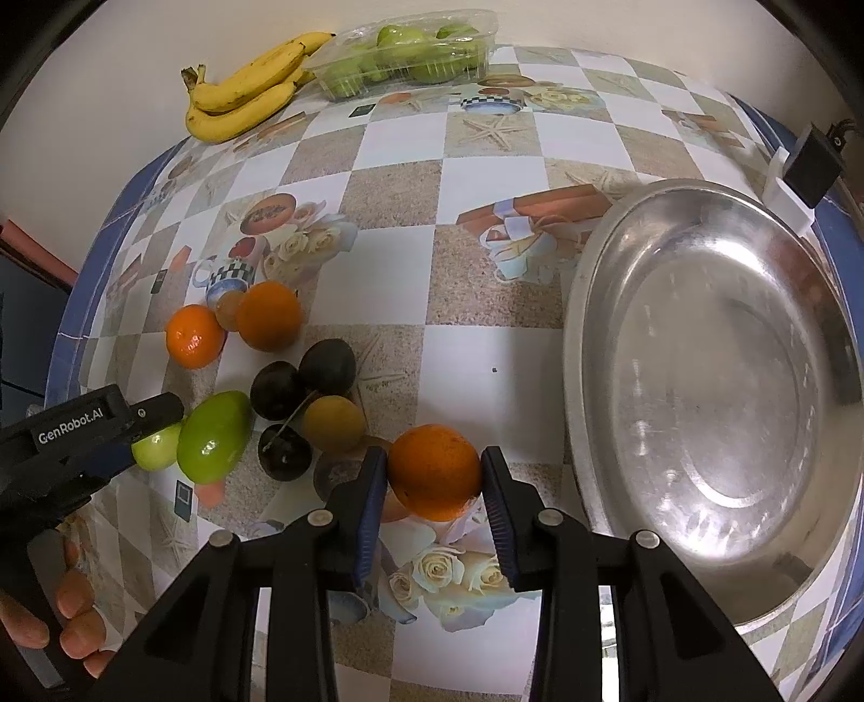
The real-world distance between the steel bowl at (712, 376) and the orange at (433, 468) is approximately 14.4 centimetres.
